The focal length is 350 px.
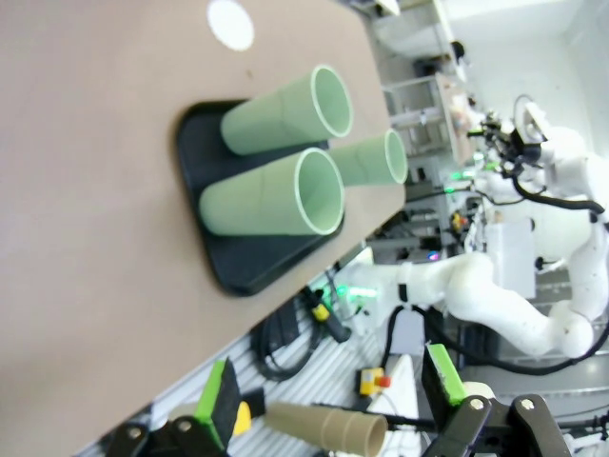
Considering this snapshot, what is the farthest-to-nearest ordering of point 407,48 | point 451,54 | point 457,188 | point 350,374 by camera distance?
point 407,48 → point 451,54 → point 457,188 → point 350,374

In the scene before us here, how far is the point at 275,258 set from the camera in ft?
1.71

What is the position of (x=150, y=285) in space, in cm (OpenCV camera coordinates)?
(-16.9, 5.6, 35.2)

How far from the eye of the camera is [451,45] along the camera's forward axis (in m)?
2.19

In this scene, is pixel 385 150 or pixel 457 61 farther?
pixel 457 61

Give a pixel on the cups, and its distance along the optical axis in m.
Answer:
(276, 195), 0.321 m

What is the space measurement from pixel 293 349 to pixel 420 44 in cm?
371.0

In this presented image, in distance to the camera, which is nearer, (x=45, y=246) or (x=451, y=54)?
(x=45, y=246)

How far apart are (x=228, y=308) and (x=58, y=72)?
1.156ft

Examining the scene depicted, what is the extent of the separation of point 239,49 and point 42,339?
0.47 meters

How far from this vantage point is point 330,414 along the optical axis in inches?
23.39

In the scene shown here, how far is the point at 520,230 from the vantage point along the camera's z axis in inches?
75.39

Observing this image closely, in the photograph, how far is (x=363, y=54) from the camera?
0.87m

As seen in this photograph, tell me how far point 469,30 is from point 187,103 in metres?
3.95

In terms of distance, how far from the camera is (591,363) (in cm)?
217.4

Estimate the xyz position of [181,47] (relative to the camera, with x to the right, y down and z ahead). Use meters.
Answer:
(-0.164, -0.248, 0.392)

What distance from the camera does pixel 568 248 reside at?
3.54m

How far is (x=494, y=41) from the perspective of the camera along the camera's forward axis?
327.7cm
